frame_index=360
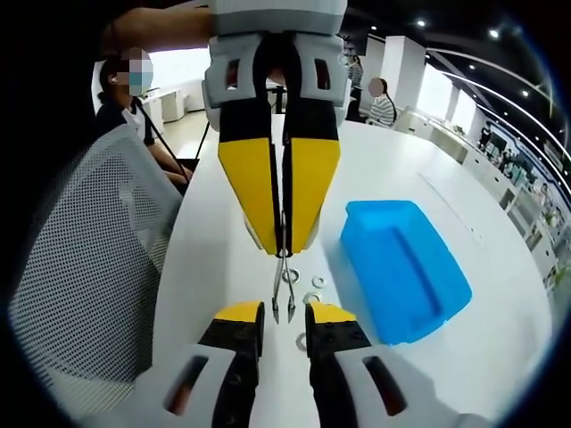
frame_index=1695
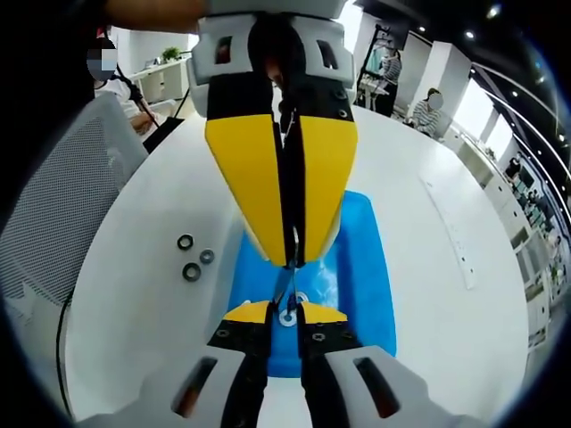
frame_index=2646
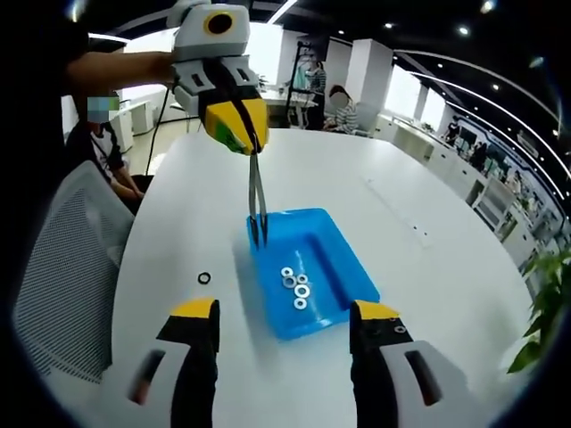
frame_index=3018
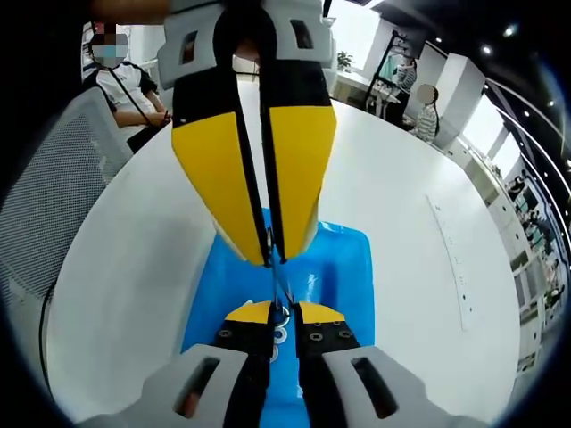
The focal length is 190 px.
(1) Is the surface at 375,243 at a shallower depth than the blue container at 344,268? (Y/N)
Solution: N
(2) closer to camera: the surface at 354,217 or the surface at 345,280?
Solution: the surface at 345,280
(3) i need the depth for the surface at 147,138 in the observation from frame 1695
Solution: ~24.6 inches
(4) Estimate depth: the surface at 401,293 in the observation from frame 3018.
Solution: ~7.2 inches
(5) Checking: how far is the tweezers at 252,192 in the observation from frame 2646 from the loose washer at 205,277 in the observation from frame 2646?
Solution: ~6.0 inches
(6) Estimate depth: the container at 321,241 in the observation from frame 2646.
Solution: ~11.6 inches
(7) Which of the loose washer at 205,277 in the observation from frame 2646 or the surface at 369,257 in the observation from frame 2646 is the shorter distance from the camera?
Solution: the loose washer at 205,277 in the observation from frame 2646
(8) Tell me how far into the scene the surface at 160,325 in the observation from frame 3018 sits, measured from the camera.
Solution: ~4.6 inches
